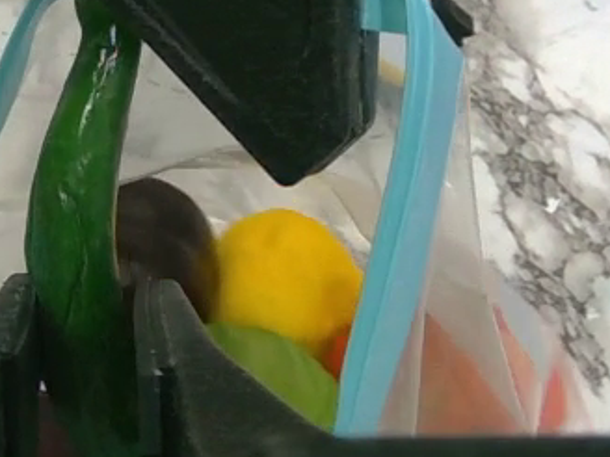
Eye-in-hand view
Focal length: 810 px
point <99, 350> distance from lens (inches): 5
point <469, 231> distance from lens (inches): 16
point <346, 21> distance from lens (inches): 4
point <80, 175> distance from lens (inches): 5
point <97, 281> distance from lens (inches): 5
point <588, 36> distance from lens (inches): 18
